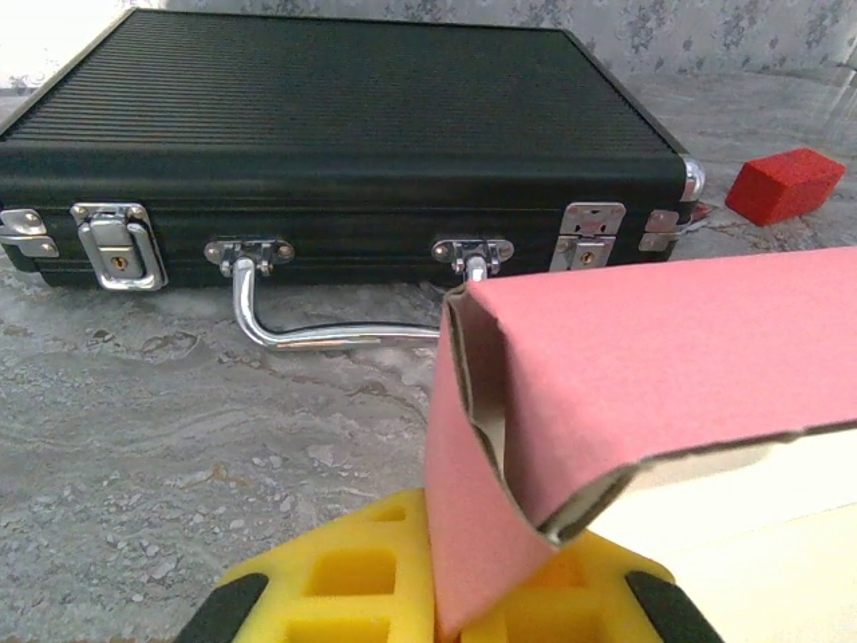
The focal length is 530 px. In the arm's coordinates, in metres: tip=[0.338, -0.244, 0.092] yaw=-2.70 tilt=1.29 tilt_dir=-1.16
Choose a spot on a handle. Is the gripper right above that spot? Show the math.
Handle: pixel (322, 330)
Going straight down, the gripper lands at: (442, 520)
Offset right in the image ≈ -0.042 m
Offset up in the image ≈ 0.110 m
Image right, in the arm's axes = (cos(yaw), sin(yaw)) = (cos(-2.70), sin(-2.70)) = (-0.904, -0.427)
Image up, in the arm's axes = (-sin(yaw), cos(yaw)) = (0.427, -0.904)
Move = offset right * image right + offset up * image up = -0.042 * (-0.904, -0.427) + 0.110 * (0.427, -0.904) = (0.085, -0.082) m
Goal = tip + move = (0.338, -0.244) + (0.085, -0.082) = (0.423, -0.326) m
Distance to move = sqrt(0.085^2 + (-0.082)^2) = 0.118 m
Lined up (within 0.02 m)? 0.118 >= 0.02, so no
